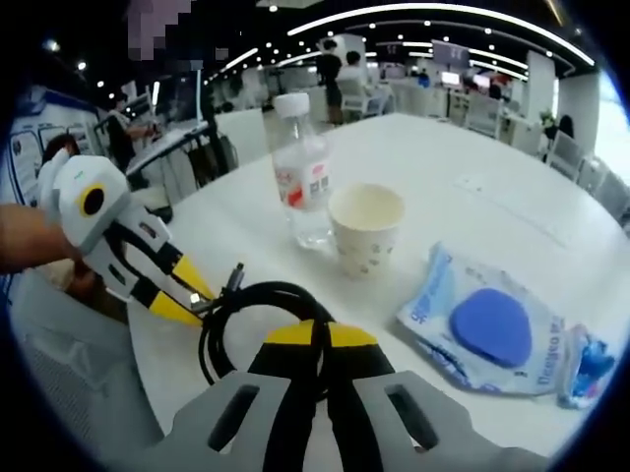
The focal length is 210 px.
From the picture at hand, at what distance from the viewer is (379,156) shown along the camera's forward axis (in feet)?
1.50

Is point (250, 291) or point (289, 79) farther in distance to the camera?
point (289, 79)

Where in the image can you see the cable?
(232, 298)

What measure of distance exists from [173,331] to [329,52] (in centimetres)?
365.4

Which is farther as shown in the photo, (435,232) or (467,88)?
(467,88)

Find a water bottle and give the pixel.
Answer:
(300, 177)

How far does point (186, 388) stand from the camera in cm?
13.2

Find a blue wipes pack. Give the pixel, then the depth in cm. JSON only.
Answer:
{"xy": [482, 329], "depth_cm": 13.5}

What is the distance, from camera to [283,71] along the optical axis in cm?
376.1

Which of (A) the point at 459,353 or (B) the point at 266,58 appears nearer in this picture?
(A) the point at 459,353

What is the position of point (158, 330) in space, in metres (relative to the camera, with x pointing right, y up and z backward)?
(-0.199, -0.123, -0.181)

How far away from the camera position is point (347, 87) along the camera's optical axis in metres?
2.31

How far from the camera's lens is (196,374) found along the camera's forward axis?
146mm

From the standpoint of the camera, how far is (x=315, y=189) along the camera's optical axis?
0.668 feet

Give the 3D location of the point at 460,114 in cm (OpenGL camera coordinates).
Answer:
(210.6, 176.7, -222.7)

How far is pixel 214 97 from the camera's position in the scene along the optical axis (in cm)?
348.2

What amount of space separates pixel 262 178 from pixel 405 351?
41.6 cm

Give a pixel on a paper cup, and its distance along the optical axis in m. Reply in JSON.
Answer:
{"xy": [365, 227], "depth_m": 0.163}

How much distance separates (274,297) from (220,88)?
16.801 ft

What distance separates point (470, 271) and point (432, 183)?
220 millimetres

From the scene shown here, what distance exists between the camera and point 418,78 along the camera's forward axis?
2.38 m
